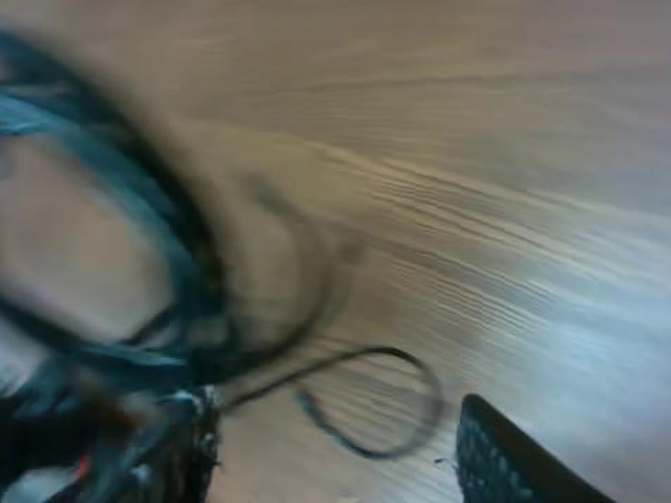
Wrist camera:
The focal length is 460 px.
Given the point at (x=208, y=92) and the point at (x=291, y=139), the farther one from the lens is the point at (x=208, y=92).
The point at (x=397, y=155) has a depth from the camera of forty-two centimetres.
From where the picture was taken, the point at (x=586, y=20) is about thirty-six centimetres away.
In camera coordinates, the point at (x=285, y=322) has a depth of forty-three centimetres.
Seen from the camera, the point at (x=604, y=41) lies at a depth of thirty-five centimetres.
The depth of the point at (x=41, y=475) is forty-four centimetres.
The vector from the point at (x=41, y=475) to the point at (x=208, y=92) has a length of forty-seven centimetres.
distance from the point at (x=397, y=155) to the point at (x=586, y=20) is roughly nineteen centimetres
